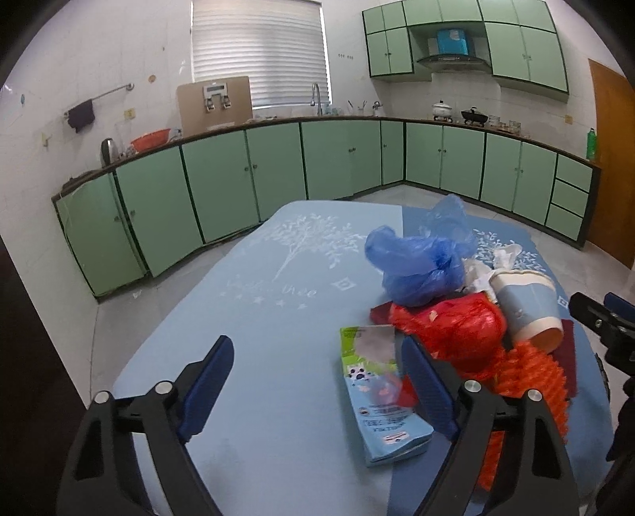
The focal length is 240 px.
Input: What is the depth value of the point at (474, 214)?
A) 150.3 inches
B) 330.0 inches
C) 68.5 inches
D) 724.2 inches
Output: C
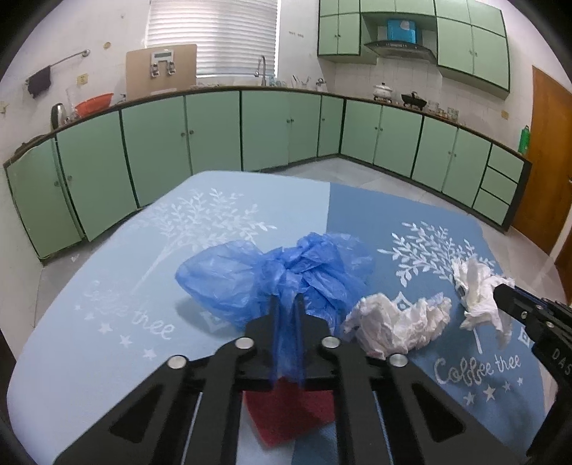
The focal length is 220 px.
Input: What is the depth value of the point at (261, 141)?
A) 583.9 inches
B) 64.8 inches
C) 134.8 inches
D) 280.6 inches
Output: B
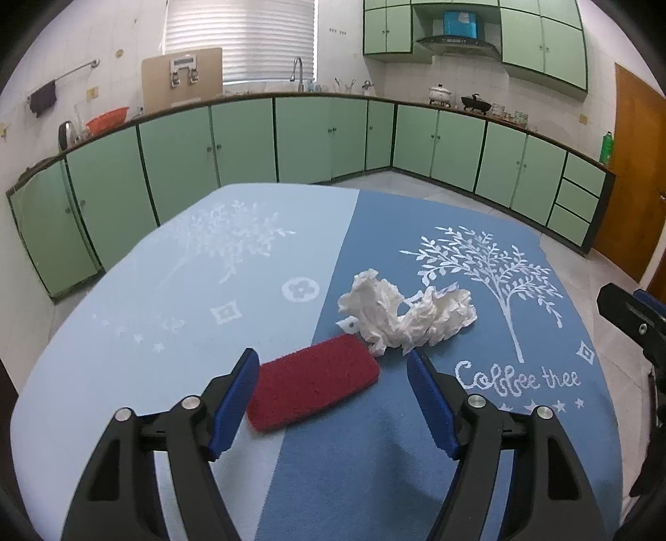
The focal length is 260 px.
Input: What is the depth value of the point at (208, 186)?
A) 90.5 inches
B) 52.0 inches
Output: B
